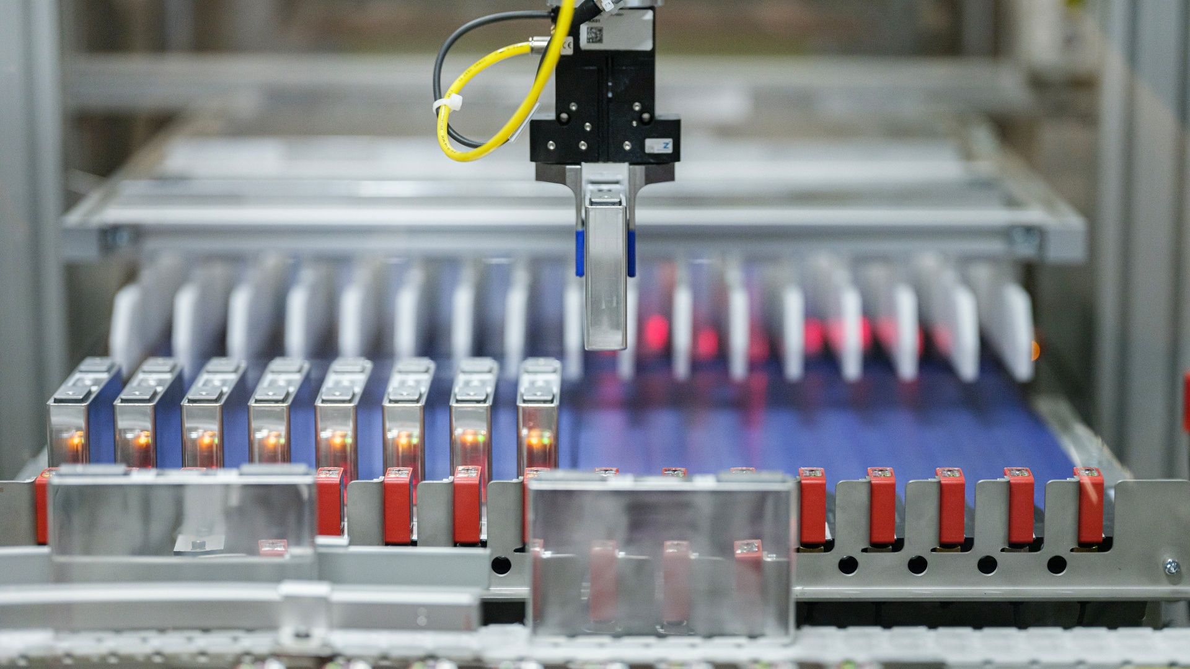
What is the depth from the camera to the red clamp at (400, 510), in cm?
198.7
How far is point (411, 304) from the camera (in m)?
2.38
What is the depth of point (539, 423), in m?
2.02
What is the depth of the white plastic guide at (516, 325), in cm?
234.8
